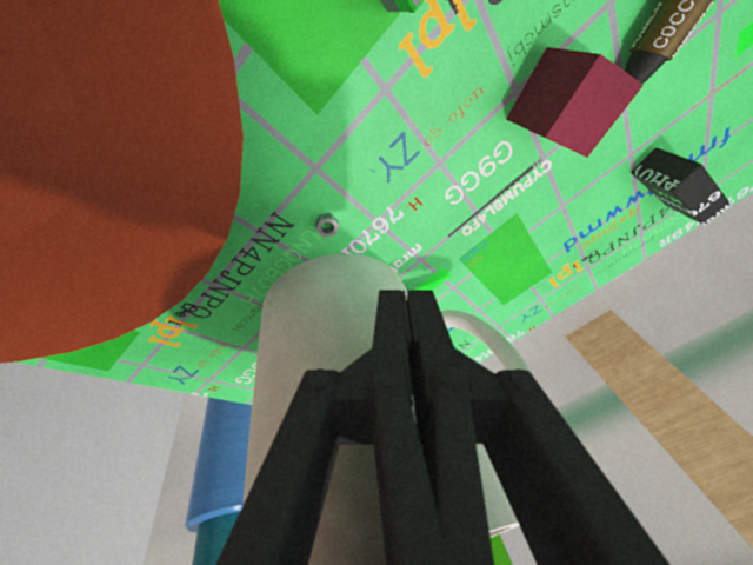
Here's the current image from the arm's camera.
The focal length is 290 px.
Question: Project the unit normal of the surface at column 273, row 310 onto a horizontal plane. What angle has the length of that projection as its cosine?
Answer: 3°

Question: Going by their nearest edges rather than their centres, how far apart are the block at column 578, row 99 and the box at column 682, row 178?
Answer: 6.9cm

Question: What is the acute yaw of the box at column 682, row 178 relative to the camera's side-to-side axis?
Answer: 29°

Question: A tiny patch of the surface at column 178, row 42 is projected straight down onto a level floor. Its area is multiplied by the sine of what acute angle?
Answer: 70°

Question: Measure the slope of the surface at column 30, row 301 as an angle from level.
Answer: 20°

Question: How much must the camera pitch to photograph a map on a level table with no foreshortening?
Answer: 45°

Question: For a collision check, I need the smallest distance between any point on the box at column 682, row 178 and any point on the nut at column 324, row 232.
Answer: 16.7cm

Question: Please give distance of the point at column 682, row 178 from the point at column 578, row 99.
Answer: 9.3cm

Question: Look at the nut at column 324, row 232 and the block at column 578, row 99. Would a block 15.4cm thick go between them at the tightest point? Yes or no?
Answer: no

